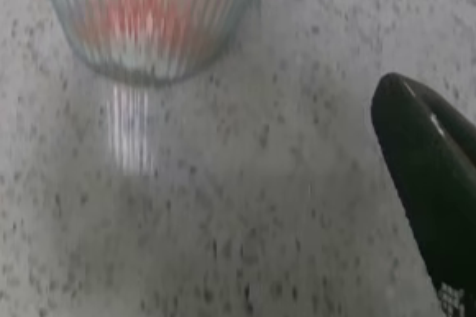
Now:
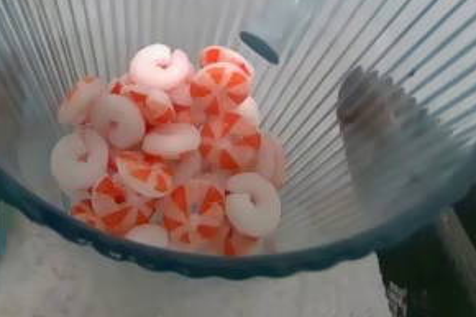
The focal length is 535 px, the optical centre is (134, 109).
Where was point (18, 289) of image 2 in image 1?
out of view
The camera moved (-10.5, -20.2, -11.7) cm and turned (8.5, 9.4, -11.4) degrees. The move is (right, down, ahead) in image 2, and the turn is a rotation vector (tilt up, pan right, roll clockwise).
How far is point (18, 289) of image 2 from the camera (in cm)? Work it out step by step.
Match in image 1: out of view, so can't triangulate
Depth ≈ 34.3 cm
